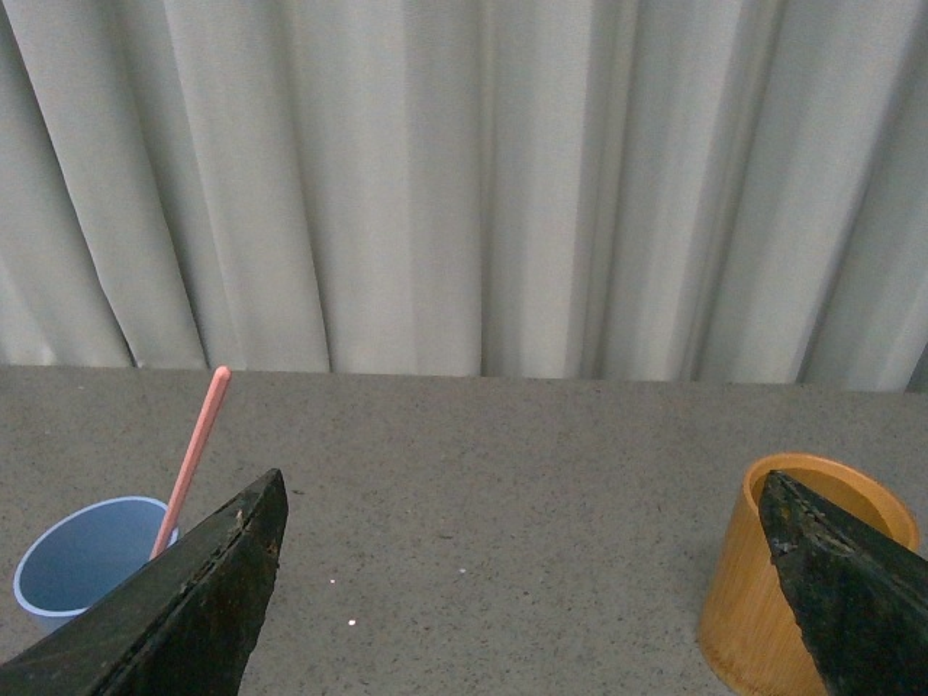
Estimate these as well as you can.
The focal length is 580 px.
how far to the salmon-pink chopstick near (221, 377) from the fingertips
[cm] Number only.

21.6

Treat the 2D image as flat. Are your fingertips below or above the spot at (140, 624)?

above

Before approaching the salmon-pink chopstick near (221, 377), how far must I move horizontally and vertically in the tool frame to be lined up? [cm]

12.5 to the left / 7.8 down

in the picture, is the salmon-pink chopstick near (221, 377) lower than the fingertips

no

